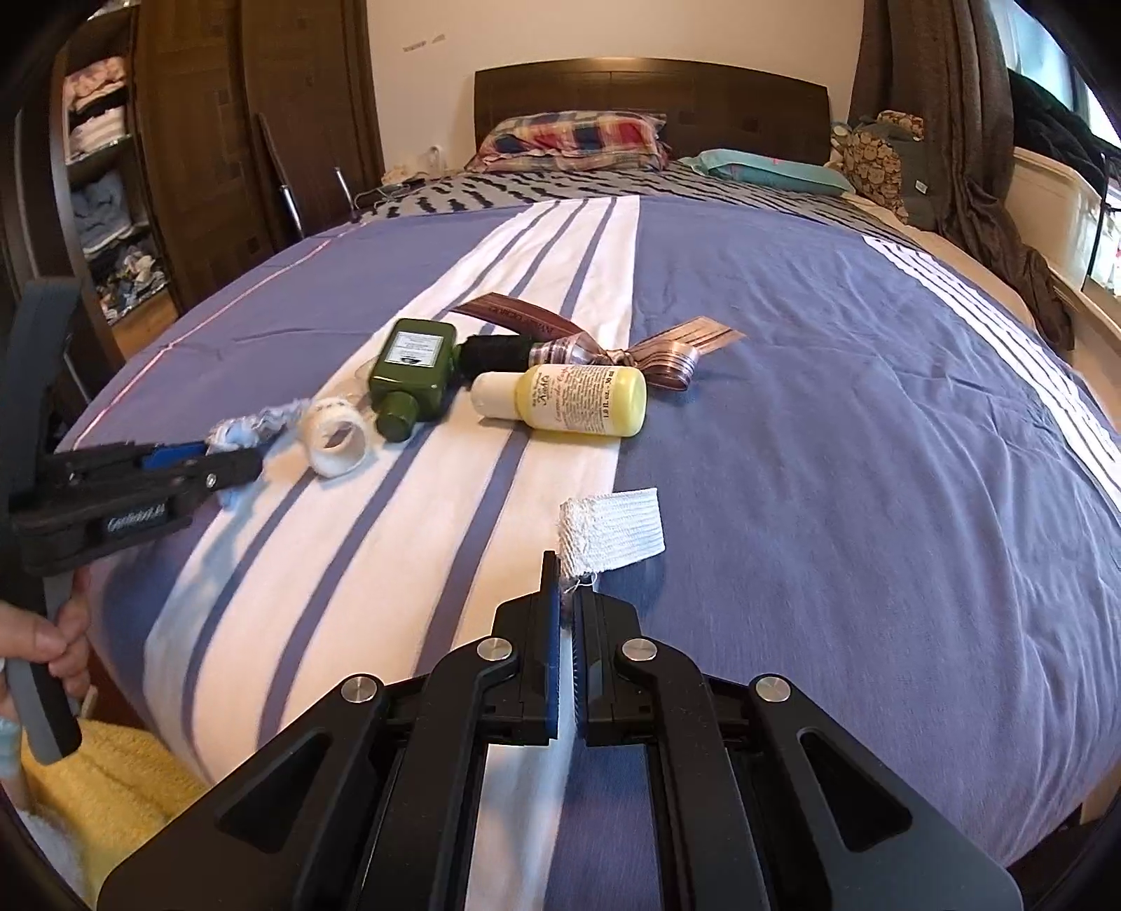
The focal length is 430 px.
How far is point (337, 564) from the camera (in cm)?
15.1
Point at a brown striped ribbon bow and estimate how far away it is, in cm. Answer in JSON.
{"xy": [667, 359], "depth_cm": 20.7}
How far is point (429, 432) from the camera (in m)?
0.21
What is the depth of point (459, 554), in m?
0.15
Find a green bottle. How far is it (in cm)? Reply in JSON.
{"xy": [410, 374], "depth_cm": 21.0}
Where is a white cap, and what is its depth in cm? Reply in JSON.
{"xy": [492, 390], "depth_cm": 20.3}
